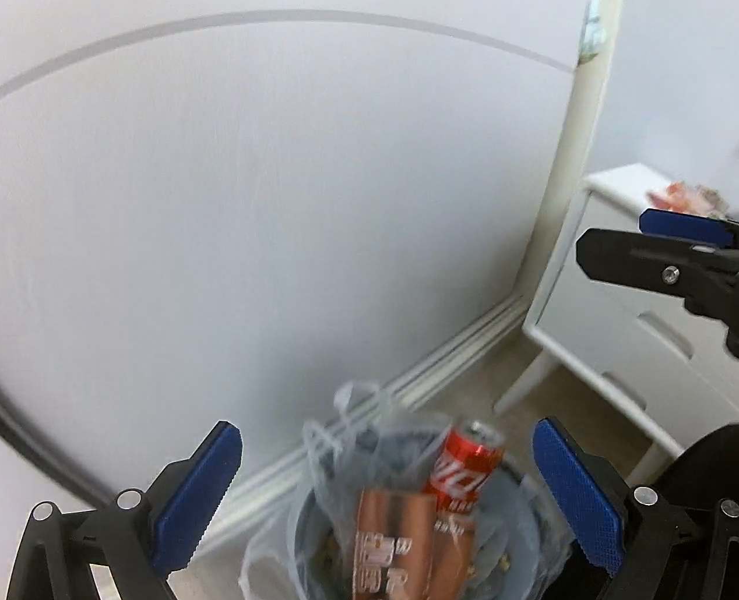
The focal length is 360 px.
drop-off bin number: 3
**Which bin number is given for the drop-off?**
3

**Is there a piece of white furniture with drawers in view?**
Yes, there is

**Is the point at (395, 561) or the white cabinet at (622, 316) the nearer one?**
point at (395, 561)

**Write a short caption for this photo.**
A robot gripper hovers over a lined bin with discarded packaging beside a white wall panel.

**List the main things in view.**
Bin with plastic liner, red can, brown packaging, white drawer unit, white panel, gripper fingers

**Camera distance of the bin at (302, 532), in centimetres?**
27.4

